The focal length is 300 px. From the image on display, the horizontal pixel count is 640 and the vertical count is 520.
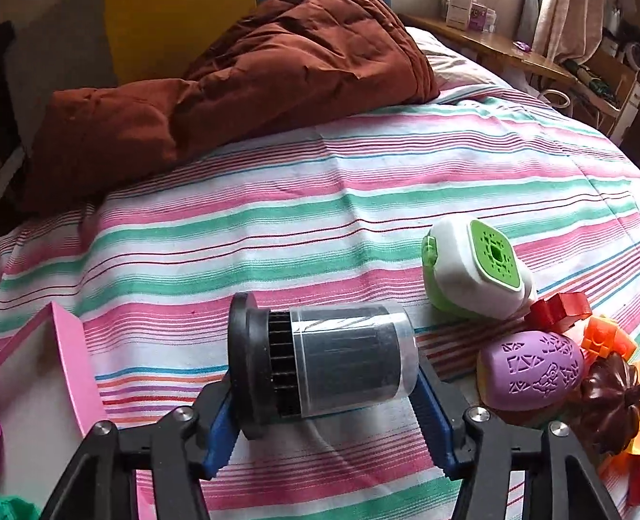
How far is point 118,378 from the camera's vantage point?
12.1cm

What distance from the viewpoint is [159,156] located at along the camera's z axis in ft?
0.67

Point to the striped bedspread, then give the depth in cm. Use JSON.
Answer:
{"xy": [284, 212], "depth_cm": 19.6}

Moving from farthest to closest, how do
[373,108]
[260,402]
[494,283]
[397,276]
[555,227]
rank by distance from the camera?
[373,108]
[555,227]
[397,276]
[494,283]
[260,402]

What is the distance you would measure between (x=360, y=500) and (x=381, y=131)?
283 millimetres

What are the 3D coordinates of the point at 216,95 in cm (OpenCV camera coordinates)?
(-8.7, -13.8, 20.8)

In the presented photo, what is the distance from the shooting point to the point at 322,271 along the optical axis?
0.17 metres

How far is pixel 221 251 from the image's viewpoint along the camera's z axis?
0.580 ft

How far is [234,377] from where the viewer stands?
0.08 meters

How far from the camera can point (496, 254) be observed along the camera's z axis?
13.2 cm

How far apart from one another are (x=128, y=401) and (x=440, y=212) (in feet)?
0.76

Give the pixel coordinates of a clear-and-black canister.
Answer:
(332,365)

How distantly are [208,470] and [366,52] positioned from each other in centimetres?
36.0

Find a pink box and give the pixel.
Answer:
(45,374)

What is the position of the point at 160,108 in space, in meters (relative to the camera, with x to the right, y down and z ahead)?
(-0.140, -0.134, 0.205)

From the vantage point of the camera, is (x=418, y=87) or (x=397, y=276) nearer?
(x=397, y=276)

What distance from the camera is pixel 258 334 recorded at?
0.09 meters

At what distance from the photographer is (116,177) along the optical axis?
0.20 m

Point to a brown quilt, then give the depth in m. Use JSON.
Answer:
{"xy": [237, 82], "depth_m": 0.209}

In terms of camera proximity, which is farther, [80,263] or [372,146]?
[372,146]

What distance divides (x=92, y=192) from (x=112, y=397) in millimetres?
196
